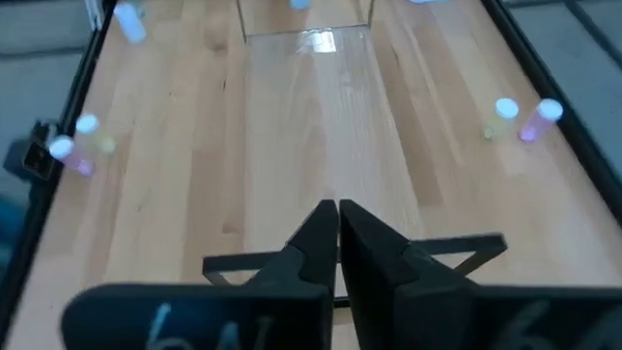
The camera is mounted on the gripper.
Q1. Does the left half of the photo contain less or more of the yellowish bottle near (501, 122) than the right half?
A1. less

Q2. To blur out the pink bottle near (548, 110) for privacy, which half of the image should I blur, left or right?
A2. right

